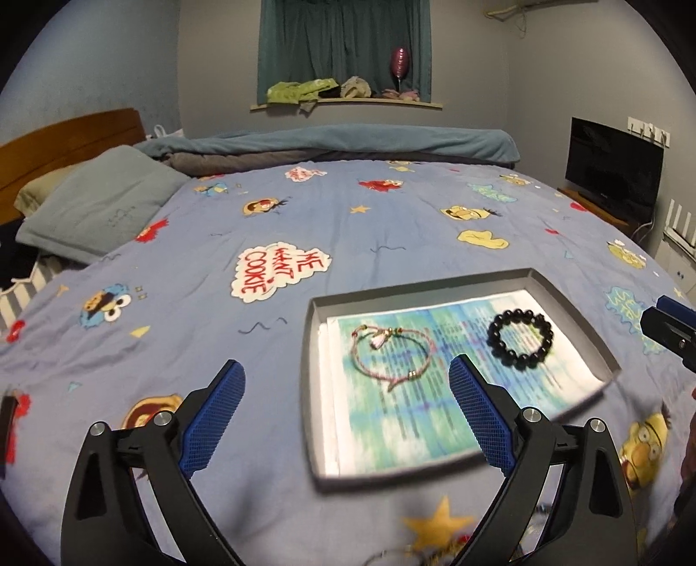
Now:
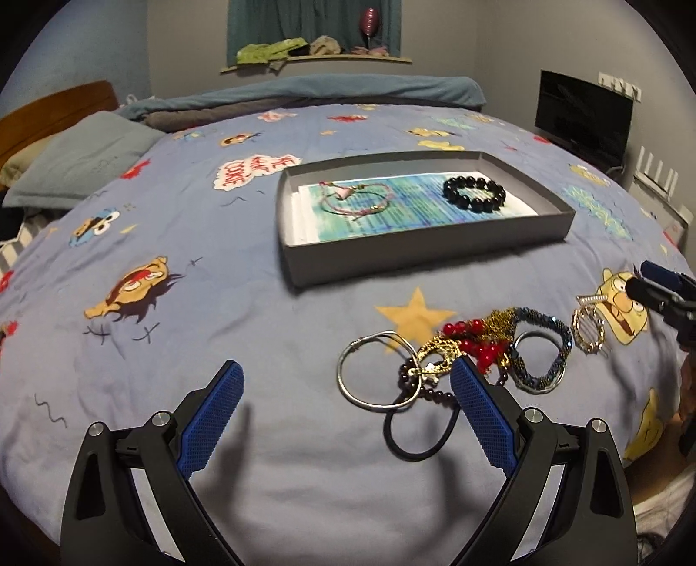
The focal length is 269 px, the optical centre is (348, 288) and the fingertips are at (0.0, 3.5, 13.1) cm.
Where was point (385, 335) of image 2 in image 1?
[406, 544]
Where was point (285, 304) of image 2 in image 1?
[313, 506]
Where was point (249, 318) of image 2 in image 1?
[277, 522]
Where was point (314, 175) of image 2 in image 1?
[345, 307]
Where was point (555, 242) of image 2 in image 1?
[594, 403]
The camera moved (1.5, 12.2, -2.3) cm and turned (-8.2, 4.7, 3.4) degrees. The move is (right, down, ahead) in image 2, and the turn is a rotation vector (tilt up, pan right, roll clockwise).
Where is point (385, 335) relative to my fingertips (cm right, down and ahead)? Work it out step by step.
Same point in image 1: (406, 544)
Lens distortion: too large to triangulate
Depth by eye ≈ 16.3 cm
Right of the camera = (x - centre x) × depth / focal length = (385 - 348) × 16.3 / 269 = 2.2 cm
Down from the camera = (y - centre y) × depth / focal length = (335 - 288) × 16.3 / 269 = 2.8 cm
Offset = (right, down, depth) - fingertips = (2.2, 2.8, 16.3) - (0.0, 3.5, 13.1) = (2.2, -0.7, 3.2) cm
Would closing now pinch that exact spot? no
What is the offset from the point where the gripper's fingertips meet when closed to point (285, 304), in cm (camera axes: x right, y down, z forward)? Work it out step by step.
Same point in image 1: (313, 506)
Lens distortion: too large to triangulate
Depth by eye ≈ 18.0 cm
Right of the camera = (x - centre x) × depth / focal length = (285 - 348) × 18.0 / 269 = -4.2 cm
Down from the camera = (y - centre y) × depth / focal length = (304 - 288) × 18.0 / 269 = 1.1 cm
Offset = (right, down, depth) - fingertips = (-4.2, 1.1, 18.0) - (0.0, 3.5, 13.1) = (-4.2, -2.4, 4.9) cm
Would closing now pinch that exact spot? no
